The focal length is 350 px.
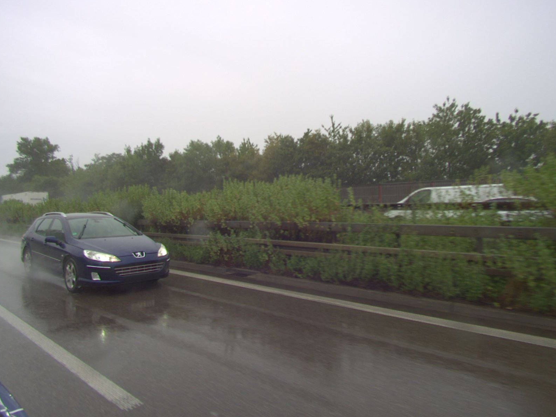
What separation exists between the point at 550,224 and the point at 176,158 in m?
47.3

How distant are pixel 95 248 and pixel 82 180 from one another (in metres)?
78.8

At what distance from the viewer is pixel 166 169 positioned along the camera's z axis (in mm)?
52558

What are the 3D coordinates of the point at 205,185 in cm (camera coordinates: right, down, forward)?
(-956, -297, 4557)

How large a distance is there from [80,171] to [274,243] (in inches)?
3194

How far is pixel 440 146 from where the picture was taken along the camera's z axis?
30657 mm

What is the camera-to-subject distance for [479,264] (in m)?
5.36

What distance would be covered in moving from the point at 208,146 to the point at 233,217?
40445 mm

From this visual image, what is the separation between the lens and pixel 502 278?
5429 millimetres

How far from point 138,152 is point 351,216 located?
56983mm

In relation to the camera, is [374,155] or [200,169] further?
[200,169]

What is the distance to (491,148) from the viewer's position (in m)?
24.7

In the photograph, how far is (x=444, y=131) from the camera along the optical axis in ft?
96.7

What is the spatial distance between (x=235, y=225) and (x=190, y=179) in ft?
124

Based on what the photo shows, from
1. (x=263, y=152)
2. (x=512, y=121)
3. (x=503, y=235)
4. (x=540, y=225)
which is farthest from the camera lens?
(x=263, y=152)

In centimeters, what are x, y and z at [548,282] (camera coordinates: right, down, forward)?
(396, 105, 528)

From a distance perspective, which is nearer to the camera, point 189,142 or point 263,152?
point 263,152

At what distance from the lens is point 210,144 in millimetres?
49623

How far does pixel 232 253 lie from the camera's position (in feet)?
32.5

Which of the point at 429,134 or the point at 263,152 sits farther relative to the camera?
the point at 263,152

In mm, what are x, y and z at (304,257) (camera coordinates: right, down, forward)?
(553, 1026, 7541)

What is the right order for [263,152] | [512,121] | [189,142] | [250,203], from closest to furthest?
[250,203] < [512,121] < [263,152] < [189,142]

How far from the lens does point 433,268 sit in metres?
5.74
